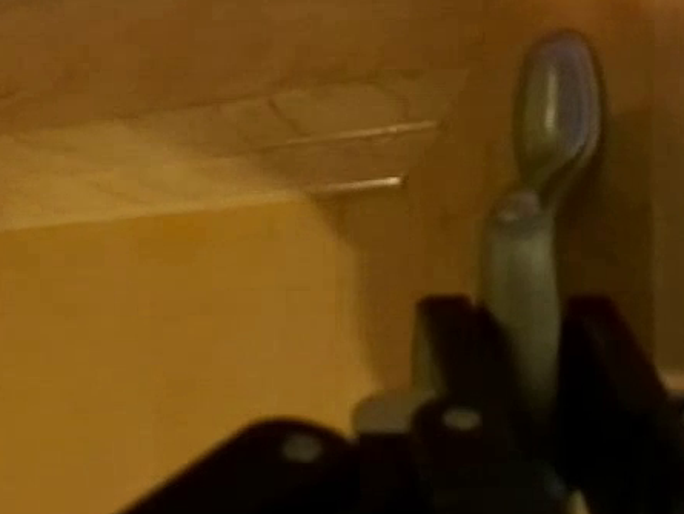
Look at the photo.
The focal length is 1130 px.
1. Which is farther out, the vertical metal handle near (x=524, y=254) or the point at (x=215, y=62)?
point at (x=215, y=62)
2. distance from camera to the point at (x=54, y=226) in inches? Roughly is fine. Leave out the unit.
11
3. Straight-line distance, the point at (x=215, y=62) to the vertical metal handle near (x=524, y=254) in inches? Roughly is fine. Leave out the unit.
4
